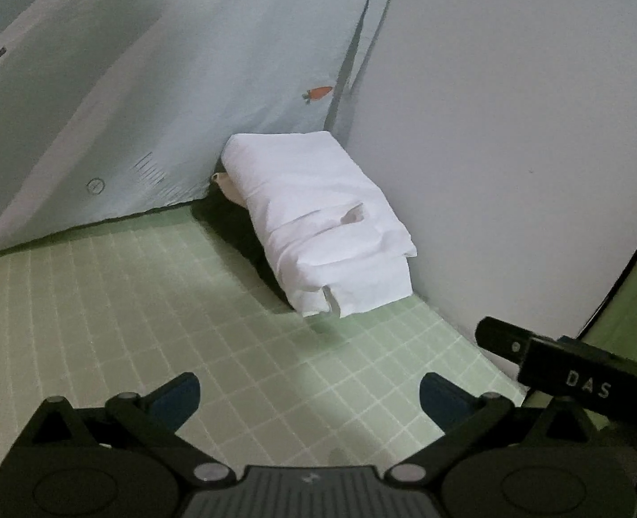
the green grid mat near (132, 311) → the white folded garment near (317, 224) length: 257 mm
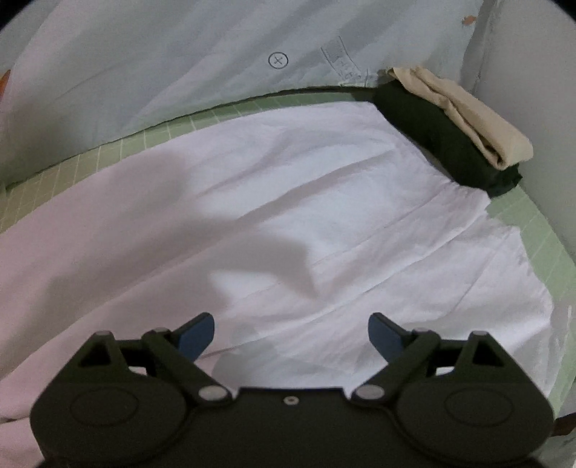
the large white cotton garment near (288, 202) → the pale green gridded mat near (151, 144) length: 203 mm
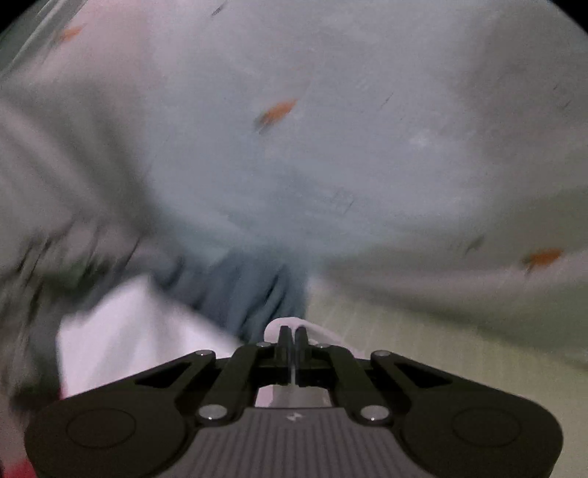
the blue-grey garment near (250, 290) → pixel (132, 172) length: 321 mm
